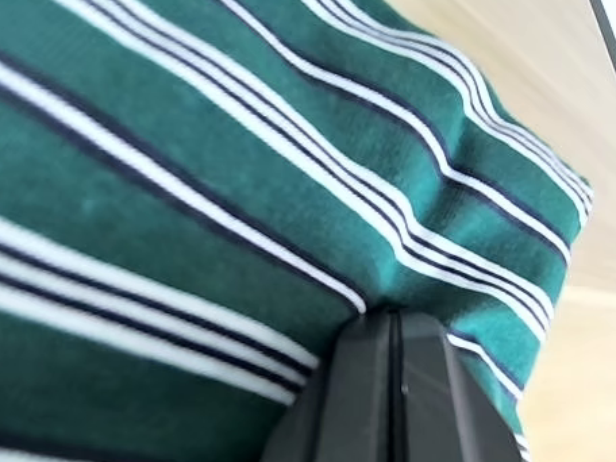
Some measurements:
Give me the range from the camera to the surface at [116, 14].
Close to 8.0 centimeters.
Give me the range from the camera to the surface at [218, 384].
Close to 7.1 centimeters.
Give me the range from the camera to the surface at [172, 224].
Close to 7.2 centimeters.
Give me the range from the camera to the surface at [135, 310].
Close to 6.7 centimeters.
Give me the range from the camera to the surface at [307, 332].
Close to 8.0 centimeters.
